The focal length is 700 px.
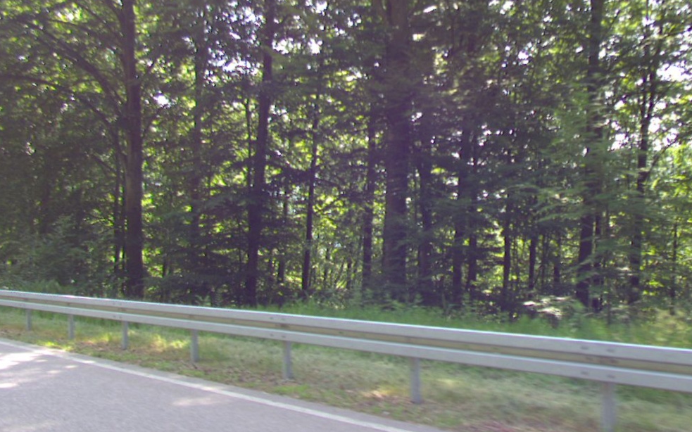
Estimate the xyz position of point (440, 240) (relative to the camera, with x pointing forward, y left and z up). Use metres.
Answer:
(19.13, -2.62, -0.64)

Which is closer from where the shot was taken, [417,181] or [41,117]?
[417,181]

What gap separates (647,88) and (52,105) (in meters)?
30.2

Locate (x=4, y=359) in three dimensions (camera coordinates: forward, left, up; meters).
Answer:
(10.56, 4.98, -2.05)

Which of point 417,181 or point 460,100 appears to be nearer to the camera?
point 460,100

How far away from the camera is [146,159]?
3748 centimetres

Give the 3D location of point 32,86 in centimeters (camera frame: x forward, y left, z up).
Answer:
(3388, 1452, 583)

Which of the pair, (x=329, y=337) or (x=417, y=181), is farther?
(x=417, y=181)

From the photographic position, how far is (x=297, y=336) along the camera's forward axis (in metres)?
7.97

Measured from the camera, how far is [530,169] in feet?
65.6

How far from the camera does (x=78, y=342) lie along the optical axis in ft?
40.2

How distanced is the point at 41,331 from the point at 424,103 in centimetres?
1112

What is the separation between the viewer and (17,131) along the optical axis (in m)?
34.6

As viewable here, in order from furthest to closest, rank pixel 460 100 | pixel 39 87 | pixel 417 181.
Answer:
pixel 39 87 → pixel 417 181 → pixel 460 100

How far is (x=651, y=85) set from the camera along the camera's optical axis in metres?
25.2

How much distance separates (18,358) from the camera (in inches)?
419

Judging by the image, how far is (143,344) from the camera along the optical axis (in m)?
11.6

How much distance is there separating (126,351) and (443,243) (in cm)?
977

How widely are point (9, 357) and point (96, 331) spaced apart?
3551 mm

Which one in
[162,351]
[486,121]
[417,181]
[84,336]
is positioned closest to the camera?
[162,351]

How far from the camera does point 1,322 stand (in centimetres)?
1685

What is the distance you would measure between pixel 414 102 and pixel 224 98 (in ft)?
24.3

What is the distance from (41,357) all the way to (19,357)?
0.39 m
